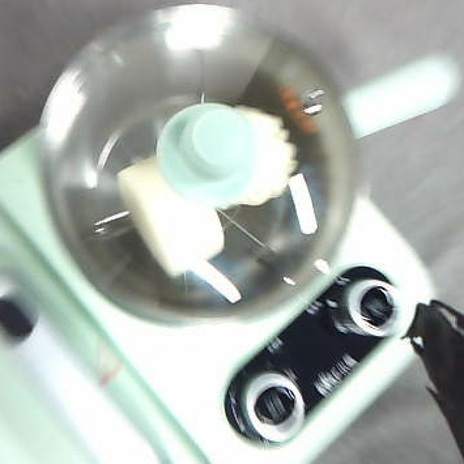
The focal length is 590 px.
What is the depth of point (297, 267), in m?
0.288
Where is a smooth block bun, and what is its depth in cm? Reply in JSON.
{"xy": [167, 220], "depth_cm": 29.0}
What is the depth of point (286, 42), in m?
0.294
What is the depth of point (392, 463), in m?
0.408
